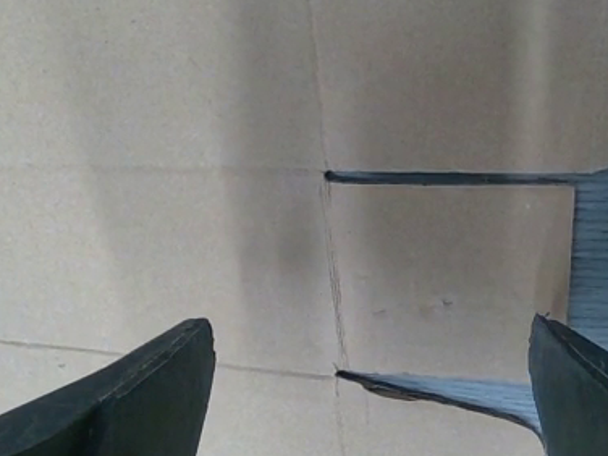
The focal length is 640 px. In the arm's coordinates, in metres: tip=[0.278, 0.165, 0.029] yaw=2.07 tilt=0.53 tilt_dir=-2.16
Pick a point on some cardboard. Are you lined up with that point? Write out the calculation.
Cardboard: at (445, 269)
Spot straight below the gripper: (382, 298)
Offset right in the image ≈ 0.016 m
Offset up in the image ≈ 0.011 m
Image right, in the arm's axes = (cos(yaw), sin(yaw)) = (cos(2.07), sin(2.07)) = (-0.479, 0.878)
Image up, in the arm's axes = (-sin(yaw), cos(yaw)) = (-0.878, -0.479)
Move = offset right * image right + offset up * image up = 0.016 * (-0.479, 0.878) + 0.011 * (-0.878, -0.479) = (-0.017, 0.009) m
Target = tip + move = (0.278, 0.165) + (-0.017, 0.009) = (0.261, 0.174) m
Distance to move = sqrt((-0.017)^2 + 0.009^2) = 0.019 m
Lined up (within 0.02 m)? 0.019 < 0.02, so yes
